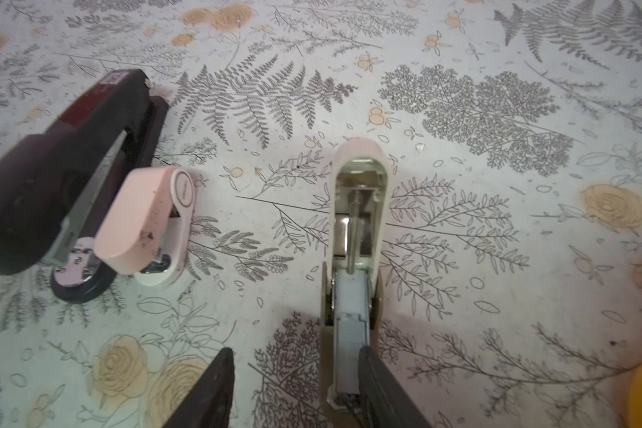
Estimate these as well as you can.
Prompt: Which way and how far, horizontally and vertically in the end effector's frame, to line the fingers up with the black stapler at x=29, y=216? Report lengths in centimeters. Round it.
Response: left 12 / up 4

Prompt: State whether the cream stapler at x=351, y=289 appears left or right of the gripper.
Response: right

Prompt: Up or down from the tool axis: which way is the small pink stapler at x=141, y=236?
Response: up

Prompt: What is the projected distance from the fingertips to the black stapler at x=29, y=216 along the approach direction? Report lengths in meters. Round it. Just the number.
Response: 0.04

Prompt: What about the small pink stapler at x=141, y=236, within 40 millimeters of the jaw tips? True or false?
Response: false

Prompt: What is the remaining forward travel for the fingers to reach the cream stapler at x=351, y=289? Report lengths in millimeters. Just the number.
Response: 27

